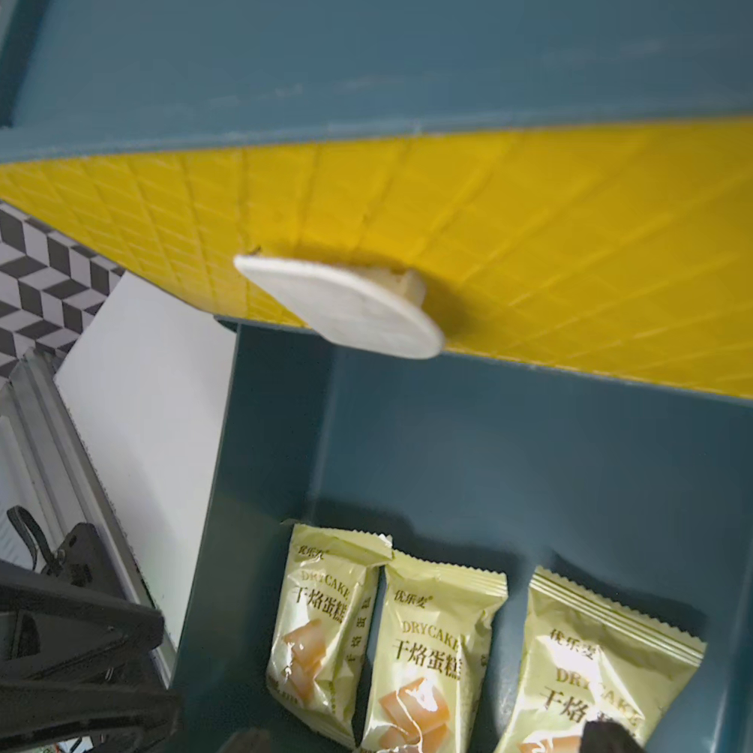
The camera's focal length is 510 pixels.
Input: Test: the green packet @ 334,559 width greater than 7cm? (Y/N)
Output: N
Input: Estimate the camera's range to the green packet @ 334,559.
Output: The depth is 22.2cm.
